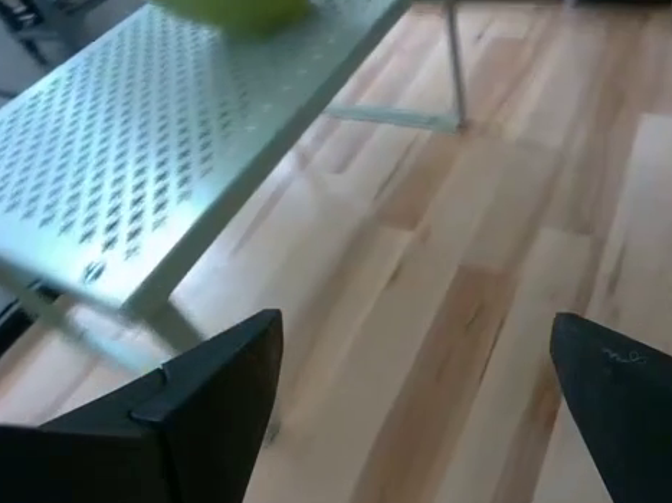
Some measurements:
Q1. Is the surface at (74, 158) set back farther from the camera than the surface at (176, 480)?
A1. yes

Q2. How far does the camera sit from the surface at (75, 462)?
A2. 4.6 cm

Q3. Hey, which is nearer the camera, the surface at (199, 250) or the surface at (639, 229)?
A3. the surface at (199, 250)

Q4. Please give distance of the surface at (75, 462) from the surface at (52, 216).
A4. 21.1 cm

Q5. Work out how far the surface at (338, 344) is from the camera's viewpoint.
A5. 31.5 cm

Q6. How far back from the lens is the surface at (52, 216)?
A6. 22.5 cm

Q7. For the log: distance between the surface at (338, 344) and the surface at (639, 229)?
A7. 22.2 cm

